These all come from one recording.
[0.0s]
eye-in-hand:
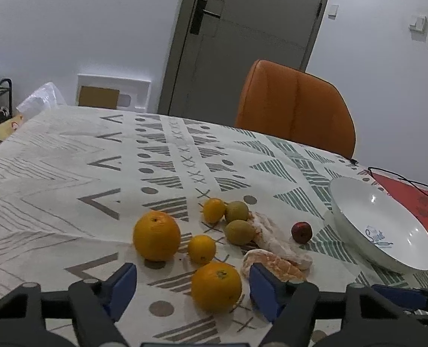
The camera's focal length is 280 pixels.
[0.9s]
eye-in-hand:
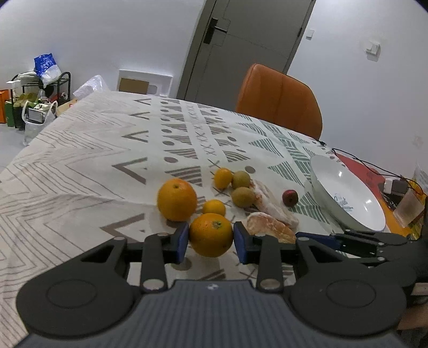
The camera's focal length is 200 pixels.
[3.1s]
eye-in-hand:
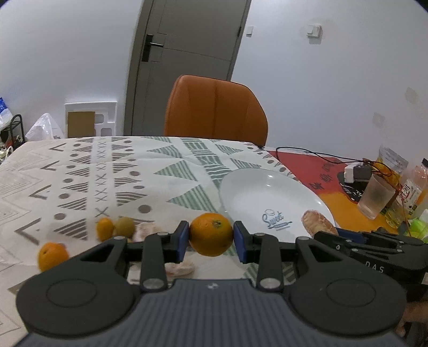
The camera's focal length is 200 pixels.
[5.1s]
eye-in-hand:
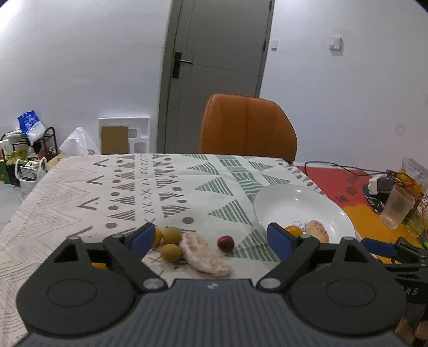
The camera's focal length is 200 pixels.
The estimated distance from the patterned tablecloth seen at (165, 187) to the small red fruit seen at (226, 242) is 182 mm.
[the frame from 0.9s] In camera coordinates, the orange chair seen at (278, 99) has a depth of 790 mm.
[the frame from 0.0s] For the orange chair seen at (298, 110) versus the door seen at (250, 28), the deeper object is the door.
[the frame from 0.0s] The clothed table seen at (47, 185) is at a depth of 263 mm.
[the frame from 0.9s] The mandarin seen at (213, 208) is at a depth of 203 mm.
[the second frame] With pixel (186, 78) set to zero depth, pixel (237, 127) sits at -1068 mm.
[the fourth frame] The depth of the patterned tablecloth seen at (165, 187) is 396 mm.
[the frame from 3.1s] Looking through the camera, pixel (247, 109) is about 837 mm away.
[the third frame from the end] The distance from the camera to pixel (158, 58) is 1346 mm.
